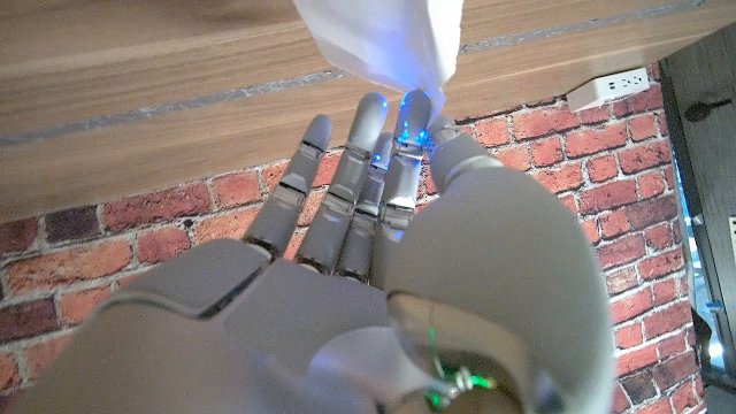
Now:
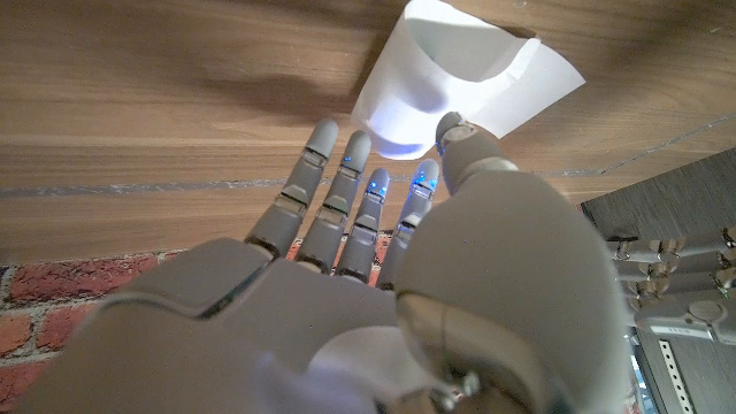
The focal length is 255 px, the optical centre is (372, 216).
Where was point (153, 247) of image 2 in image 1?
[200, 174]
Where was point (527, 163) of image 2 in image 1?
[587, 10]
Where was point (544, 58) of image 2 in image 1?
out of view
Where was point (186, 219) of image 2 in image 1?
[218, 139]
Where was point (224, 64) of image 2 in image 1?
out of view
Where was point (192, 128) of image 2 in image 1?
[188, 22]
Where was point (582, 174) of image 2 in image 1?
[668, 11]
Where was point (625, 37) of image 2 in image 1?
out of view
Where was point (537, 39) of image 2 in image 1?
out of view
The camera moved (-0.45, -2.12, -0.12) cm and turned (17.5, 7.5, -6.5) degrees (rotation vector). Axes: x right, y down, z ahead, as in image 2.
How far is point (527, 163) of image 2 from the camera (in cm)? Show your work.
In image 1: (587, 10)
Lens distortion: small, but non-square pixels can throw off triangulation
Depth ≈ 37.5 cm
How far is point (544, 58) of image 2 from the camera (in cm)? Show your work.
In image 1: out of view, so can't triangulate
Depth ≈ 18.5 cm
